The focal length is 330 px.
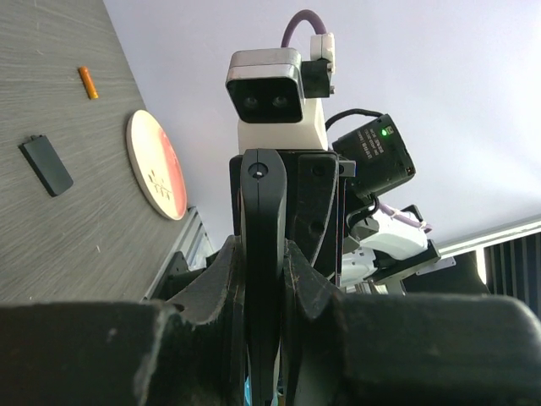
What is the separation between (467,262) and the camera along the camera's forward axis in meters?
0.961

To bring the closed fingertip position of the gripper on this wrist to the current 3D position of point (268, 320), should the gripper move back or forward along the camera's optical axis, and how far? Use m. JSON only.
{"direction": "back", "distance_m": 0.047}

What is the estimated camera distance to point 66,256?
321 mm

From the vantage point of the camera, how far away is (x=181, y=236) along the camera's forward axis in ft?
2.140

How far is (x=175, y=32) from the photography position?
2.167 feet

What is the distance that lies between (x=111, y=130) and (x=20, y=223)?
248mm

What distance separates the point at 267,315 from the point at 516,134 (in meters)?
0.886

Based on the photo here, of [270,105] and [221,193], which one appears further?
[221,193]

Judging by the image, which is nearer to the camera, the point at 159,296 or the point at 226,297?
the point at 226,297

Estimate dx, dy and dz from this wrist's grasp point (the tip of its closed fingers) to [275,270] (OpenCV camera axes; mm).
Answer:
(4, 1, -53)

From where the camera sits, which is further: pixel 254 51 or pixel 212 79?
pixel 212 79

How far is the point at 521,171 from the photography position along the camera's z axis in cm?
78.9

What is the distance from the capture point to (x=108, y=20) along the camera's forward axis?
0.603m

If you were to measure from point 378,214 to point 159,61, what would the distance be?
54.5 centimetres

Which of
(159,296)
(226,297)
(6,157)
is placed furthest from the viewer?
(159,296)

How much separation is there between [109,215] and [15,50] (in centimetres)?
19.8

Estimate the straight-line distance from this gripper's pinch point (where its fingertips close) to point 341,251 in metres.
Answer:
0.089

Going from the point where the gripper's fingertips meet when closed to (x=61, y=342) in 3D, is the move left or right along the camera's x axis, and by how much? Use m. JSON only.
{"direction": "left", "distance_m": 0.017}

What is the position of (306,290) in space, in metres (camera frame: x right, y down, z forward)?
(0.009, 0.022, 0.086)

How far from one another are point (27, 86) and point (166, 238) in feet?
1.006

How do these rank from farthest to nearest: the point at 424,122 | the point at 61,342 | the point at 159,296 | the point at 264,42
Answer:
the point at 424,122 → the point at 264,42 → the point at 159,296 → the point at 61,342

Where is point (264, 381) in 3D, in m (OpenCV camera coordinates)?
(-0.002, 0.059, 0.111)

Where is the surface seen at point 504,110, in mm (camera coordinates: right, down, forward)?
(522, -212, 736)

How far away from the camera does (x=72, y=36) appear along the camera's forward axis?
457 mm

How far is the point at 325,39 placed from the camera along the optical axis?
0.631 ft

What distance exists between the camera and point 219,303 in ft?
0.251

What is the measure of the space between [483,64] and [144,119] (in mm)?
706
